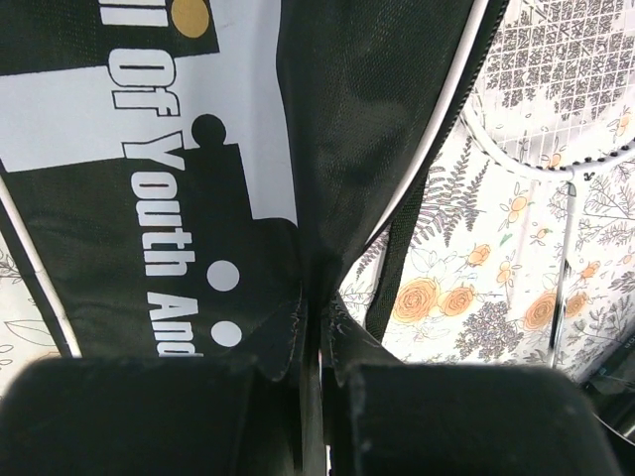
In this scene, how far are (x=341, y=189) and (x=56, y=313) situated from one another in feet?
0.490

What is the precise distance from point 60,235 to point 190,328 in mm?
74

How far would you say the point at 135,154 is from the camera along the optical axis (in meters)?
0.163

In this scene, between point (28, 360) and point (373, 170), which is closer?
point (373, 170)

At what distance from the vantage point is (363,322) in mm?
263

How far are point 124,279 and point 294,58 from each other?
12.7 centimetres

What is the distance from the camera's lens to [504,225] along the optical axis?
0.270 m

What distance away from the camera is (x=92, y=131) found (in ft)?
0.511

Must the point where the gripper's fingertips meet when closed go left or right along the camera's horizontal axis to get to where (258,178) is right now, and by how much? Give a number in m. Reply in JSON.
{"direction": "left", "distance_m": 0.025}

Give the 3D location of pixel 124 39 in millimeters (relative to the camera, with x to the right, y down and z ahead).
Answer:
(-73, -76, 143)

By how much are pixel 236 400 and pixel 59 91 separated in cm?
16.4

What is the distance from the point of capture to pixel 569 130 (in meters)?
0.251

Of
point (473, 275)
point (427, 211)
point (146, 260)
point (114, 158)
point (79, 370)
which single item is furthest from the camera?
point (473, 275)

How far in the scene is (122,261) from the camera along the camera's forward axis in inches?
7.10

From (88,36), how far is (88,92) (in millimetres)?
20

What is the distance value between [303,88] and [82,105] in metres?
0.088

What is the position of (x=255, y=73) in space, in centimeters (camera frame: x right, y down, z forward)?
(-2.6, -6.8, 15.6)

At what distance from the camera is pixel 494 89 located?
217mm

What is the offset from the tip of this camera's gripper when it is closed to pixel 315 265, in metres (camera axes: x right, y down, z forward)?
(0.001, -0.011, -0.011)

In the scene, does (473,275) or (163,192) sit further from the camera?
(473,275)

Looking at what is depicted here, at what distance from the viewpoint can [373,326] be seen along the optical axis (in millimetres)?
266

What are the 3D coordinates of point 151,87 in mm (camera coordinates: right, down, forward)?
(-67, -61, 153)

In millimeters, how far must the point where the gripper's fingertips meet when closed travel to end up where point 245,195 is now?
59

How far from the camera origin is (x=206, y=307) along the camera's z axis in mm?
198

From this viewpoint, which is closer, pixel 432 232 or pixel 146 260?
pixel 146 260

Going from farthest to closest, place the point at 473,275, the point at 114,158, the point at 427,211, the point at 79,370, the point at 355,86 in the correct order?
the point at 473,275
the point at 427,211
the point at 114,158
the point at 355,86
the point at 79,370

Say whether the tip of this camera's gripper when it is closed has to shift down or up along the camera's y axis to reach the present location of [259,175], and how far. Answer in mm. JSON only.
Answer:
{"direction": "up", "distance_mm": 49}
